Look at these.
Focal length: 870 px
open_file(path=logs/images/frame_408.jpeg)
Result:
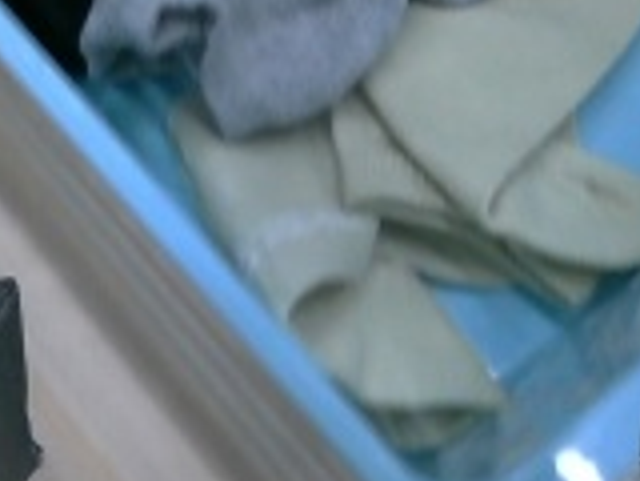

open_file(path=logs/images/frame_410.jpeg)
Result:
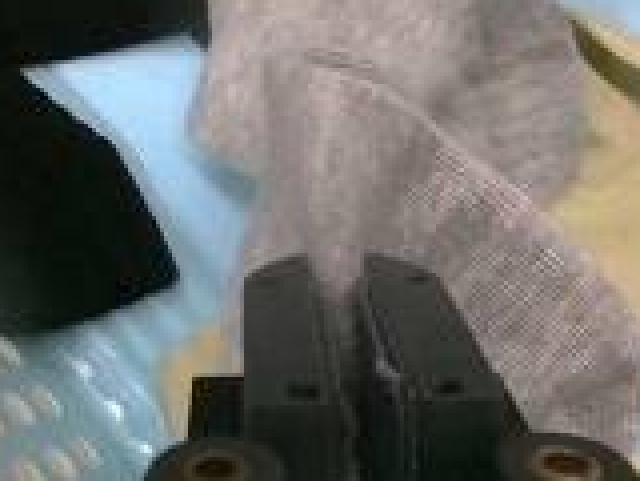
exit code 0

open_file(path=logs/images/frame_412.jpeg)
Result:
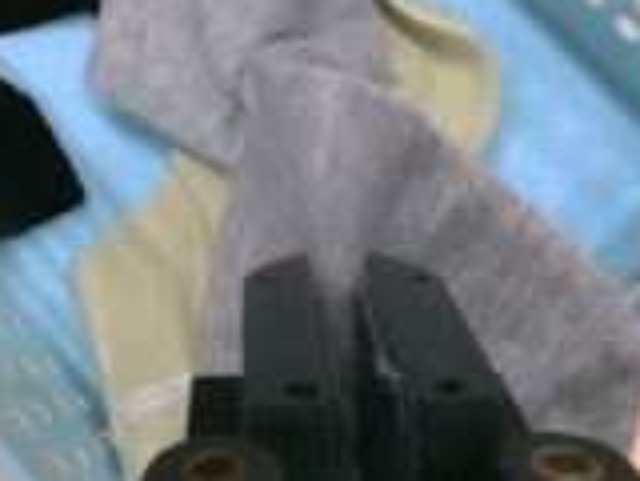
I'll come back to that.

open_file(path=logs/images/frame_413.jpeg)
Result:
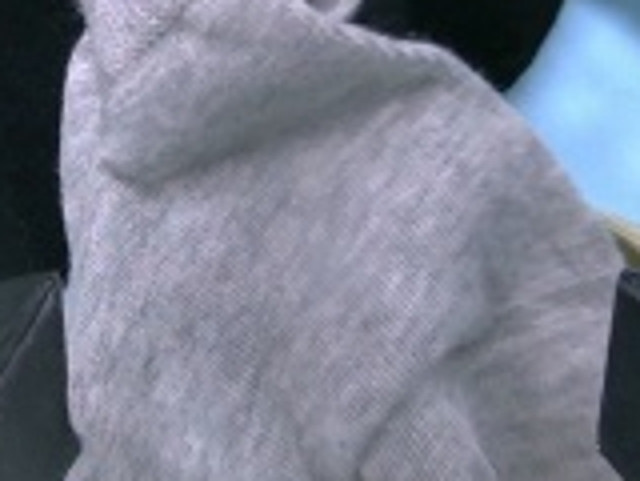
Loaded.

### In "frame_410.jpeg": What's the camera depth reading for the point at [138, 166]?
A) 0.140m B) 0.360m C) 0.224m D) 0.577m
C) 0.224m

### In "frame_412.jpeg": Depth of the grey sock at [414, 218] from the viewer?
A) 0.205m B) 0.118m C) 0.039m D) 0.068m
B) 0.118m

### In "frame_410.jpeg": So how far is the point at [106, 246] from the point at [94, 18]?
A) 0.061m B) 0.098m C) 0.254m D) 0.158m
A) 0.061m

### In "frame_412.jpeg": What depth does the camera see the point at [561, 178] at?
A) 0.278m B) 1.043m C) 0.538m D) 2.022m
A) 0.278m

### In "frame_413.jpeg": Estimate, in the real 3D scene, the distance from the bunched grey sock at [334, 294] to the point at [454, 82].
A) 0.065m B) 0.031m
B) 0.031m

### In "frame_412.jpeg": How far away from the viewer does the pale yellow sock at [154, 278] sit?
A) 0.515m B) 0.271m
B) 0.271m

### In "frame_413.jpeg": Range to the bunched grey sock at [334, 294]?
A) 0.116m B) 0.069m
A) 0.116m

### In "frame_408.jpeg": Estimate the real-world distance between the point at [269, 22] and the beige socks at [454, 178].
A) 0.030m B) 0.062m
B) 0.062m

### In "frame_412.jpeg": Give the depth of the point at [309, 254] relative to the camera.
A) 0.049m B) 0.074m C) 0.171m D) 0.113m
D) 0.113m

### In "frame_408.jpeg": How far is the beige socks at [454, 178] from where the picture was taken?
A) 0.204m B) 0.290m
A) 0.204m

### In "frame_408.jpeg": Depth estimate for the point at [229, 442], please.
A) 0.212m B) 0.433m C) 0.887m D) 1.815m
A) 0.212m

